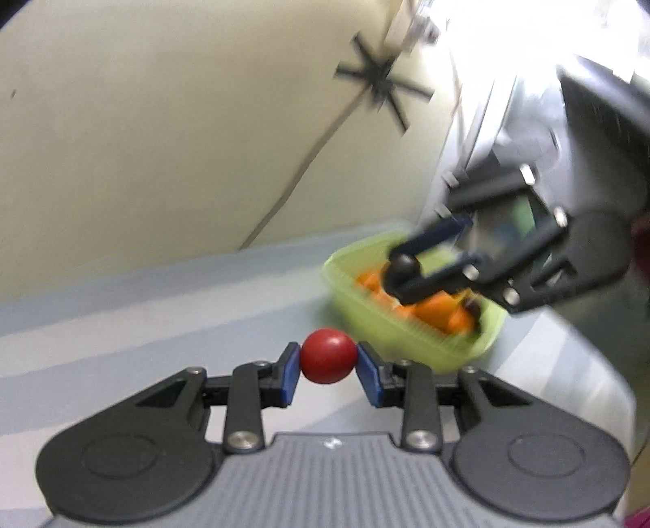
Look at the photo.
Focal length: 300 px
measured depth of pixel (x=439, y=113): 53.2 cm.
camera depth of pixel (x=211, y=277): 35.9 cm.
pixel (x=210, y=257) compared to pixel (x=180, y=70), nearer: Pixel (x=180, y=70).
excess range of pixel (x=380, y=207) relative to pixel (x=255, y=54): 32.7 cm.
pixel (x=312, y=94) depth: 35.3 cm.
